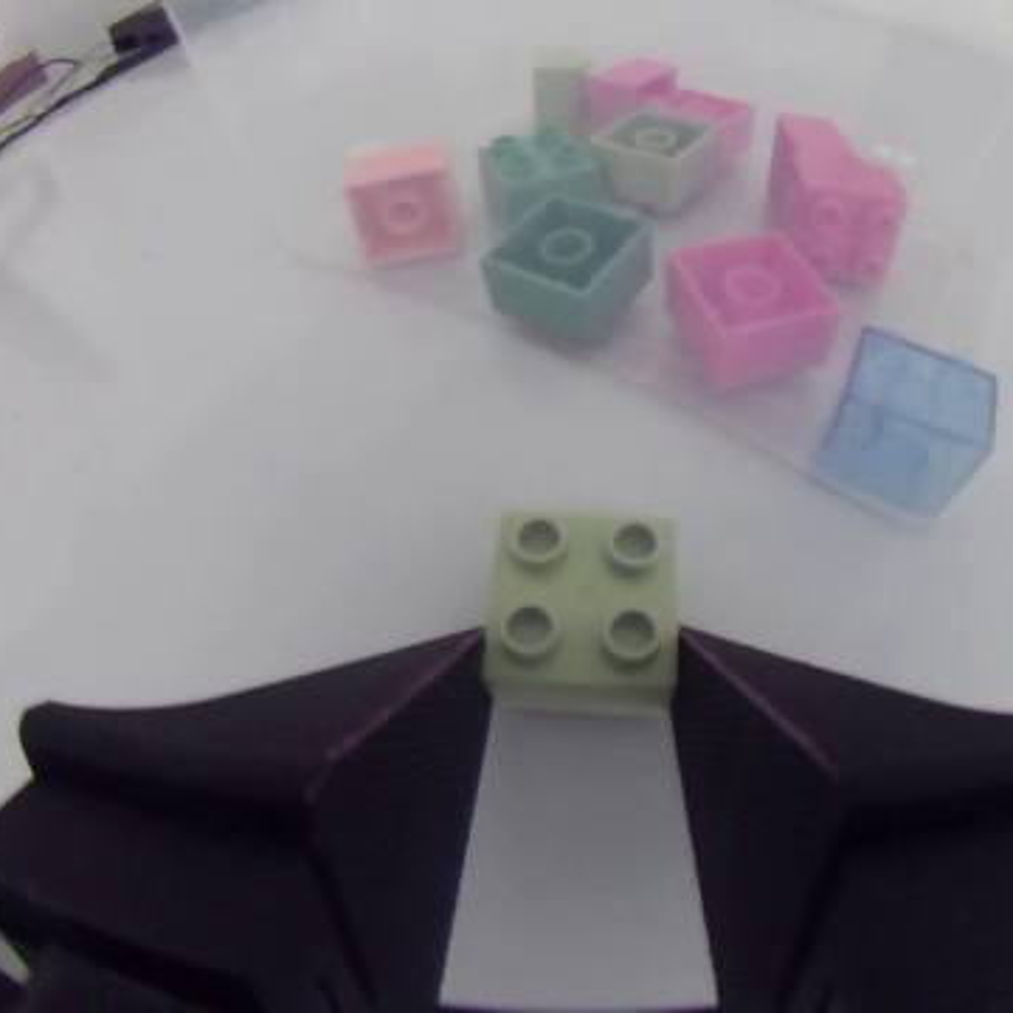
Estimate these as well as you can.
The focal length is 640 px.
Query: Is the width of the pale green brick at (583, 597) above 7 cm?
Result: Nope
